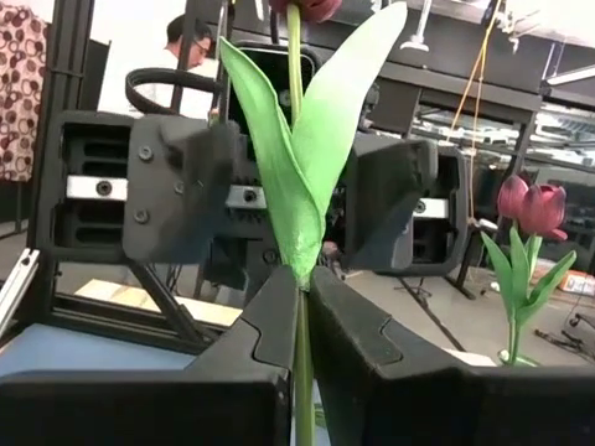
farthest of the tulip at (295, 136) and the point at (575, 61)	The point at (575, 61).
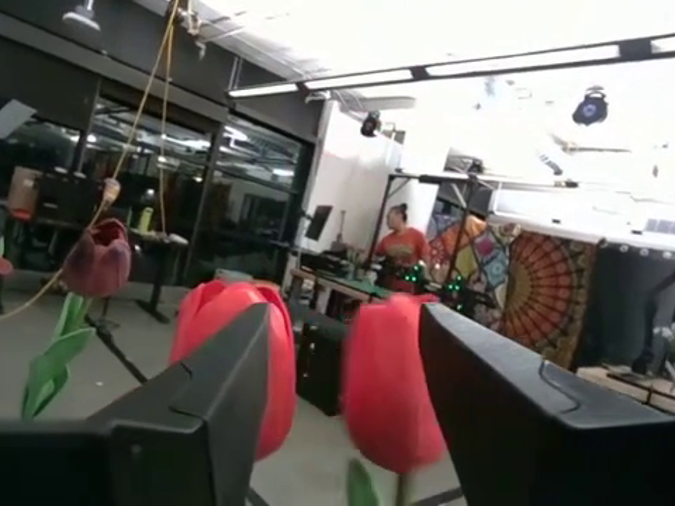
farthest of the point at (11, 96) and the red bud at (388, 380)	The point at (11, 96).
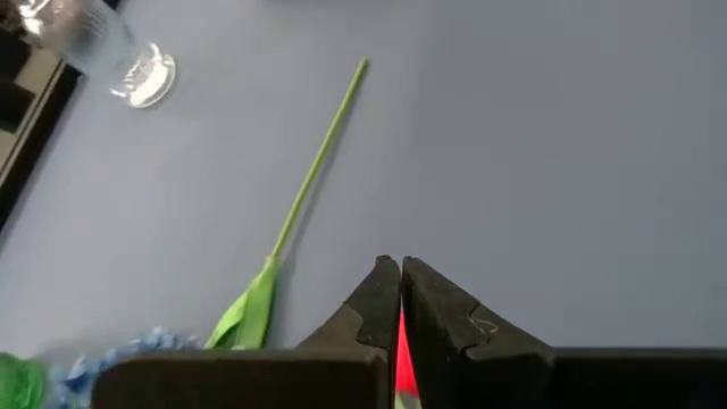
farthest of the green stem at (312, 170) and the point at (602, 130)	The green stem at (312, 170).
